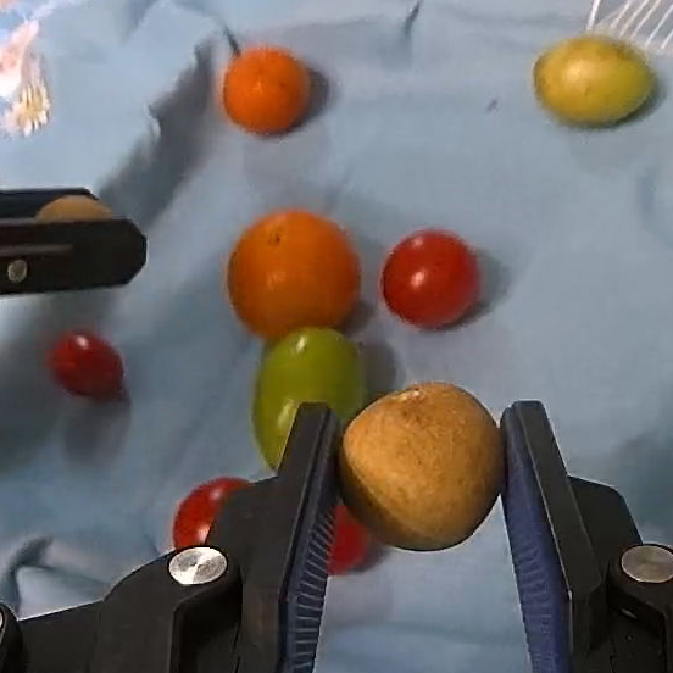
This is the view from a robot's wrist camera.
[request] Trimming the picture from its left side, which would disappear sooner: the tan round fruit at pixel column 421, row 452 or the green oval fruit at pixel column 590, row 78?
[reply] the tan round fruit
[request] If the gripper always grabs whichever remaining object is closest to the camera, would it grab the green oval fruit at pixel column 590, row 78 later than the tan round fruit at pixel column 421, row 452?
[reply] yes
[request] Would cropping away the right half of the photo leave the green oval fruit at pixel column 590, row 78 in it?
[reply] no
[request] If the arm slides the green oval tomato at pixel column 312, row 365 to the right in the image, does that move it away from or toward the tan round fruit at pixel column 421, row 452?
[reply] toward
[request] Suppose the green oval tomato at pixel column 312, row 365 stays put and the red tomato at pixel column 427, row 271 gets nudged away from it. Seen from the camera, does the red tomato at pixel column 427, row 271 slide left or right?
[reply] right
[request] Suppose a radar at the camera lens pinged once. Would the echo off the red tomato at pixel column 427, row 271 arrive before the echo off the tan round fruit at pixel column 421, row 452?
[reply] no
